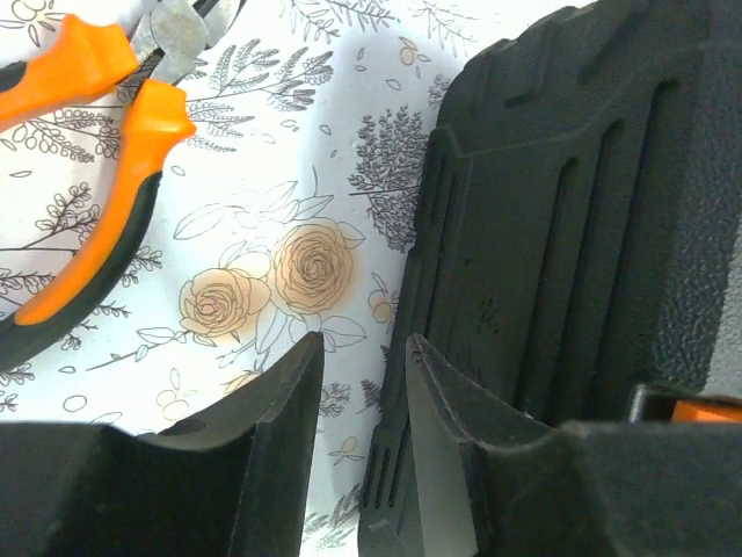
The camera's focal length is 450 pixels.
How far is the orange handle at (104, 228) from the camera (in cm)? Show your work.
Real size ≈ 7.1 cm
Endpoints: (58, 311), (182, 91)
Size in the image = √((182 − 58)² + (311 − 91)²) = 253 px
Depth = focal length × real size / size in the image = 450 × 7.1 / 253 = 12.6 cm
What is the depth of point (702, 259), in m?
0.09
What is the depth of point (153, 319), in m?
0.15
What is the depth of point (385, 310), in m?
0.21
